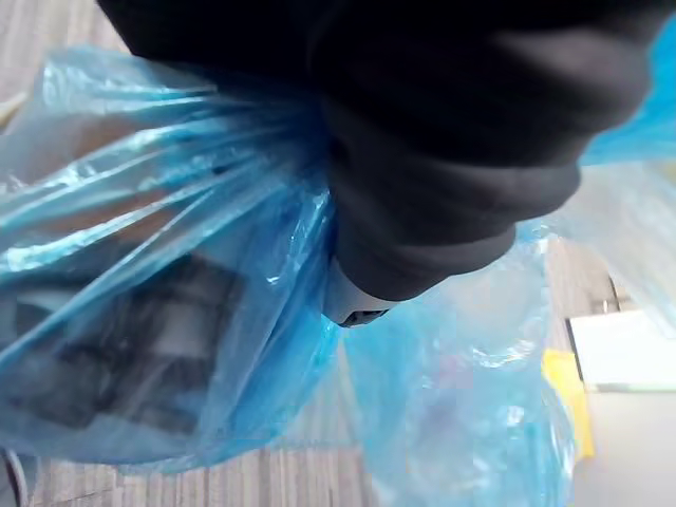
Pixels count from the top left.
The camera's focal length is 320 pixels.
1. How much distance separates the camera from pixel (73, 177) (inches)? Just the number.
4
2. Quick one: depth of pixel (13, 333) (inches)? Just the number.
4
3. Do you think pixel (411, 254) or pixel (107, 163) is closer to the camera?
pixel (411, 254)
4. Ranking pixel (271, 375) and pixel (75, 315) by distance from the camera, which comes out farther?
pixel (271, 375)
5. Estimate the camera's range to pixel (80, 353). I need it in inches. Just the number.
4
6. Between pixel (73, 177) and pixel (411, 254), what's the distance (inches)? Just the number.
4
